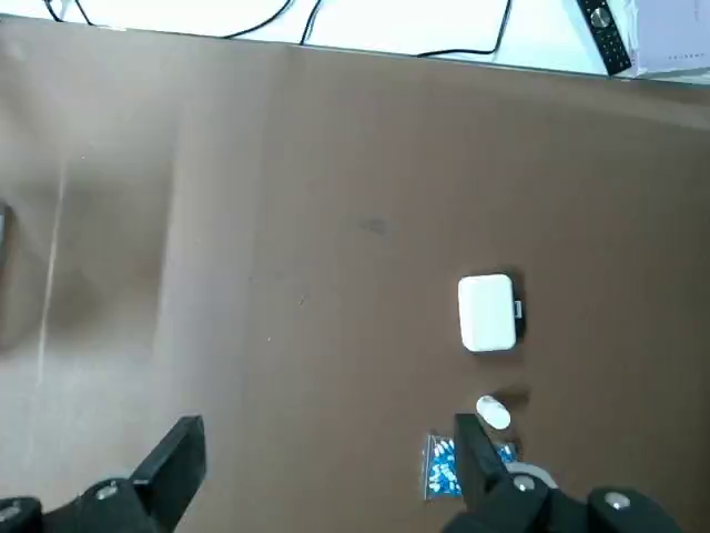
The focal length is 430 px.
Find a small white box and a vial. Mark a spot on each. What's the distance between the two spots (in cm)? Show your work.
Small white box: at (487, 314), depth ~ 61.8 cm
Vial: at (494, 411), depth ~ 60.8 cm
Offset across the image ~ 13.7 cm
Depth offset = 61.8 - 60.8 = 1.0 cm
Straight-line distance = sqrt(offset across the image**2 + depth offset**2) = sqrt(13.7**2 + 1.0**2) = 13.7 cm
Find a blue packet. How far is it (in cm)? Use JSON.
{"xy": [444, 465], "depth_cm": 63.7}
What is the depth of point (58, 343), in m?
0.63
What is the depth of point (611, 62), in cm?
66.6
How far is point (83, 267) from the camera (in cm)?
63.2
